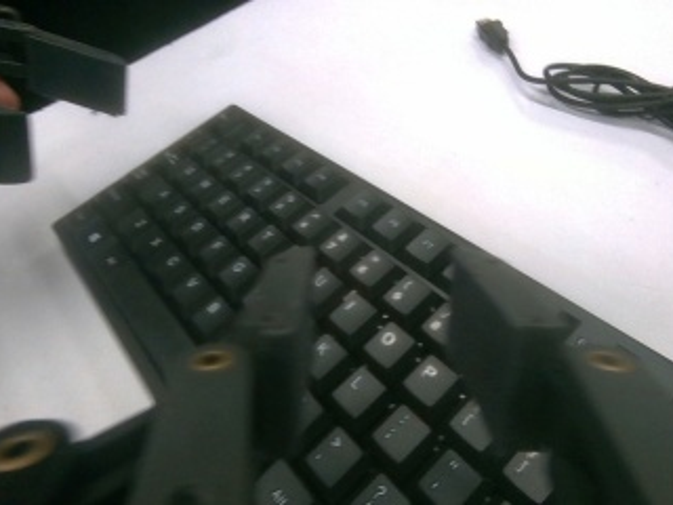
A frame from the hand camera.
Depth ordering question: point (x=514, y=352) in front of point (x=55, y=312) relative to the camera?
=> Yes.
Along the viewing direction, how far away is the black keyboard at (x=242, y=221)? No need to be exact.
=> I'd estimate 21 cm.
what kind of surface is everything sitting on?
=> everything is sitting on a plain white surface, like a tabletop.
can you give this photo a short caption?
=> robot gripper over a black keyboard
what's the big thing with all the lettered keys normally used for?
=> it's used for typing text and commands into a computer.
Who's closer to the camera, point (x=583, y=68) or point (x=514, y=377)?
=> Should be point (x=514, y=377).
